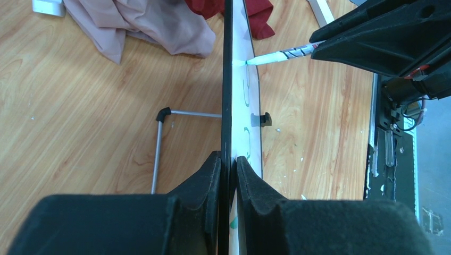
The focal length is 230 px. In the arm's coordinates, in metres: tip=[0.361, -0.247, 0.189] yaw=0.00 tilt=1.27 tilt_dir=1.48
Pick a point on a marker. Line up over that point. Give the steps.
Marker: pixel (299, 51)
Going straight down, the gripper lands at: (189, 189)
Gap right in the picture ~ 0.062 m
Gap up in the picture ~ 0.101 m
Picture right, in the arm's axes = (cos(yaw), sin(yaw)) = (cos(0.00), sin(0.00)) = (1.000, 0.000)
Picture up, in the arm's axes = (-sin(yaw), cos(yaw)) = (0.000, 1.000)
Move = gap right * picture right + gap up * picture up = 0.062 * (1.000, 0.000) + 0.101 * (0.000, 1.000) = (0.062, 0.101) m
Goal = tip + move = (0.361, -0.247) + (0.062, 0.101) = (0.423, -0.146) m
Length of the move = sqrt(0.062**2 + 0.101**2) = 0.119 m
Lined up before moving (within 0.02 m)? 0.119 >= 0.02, so no
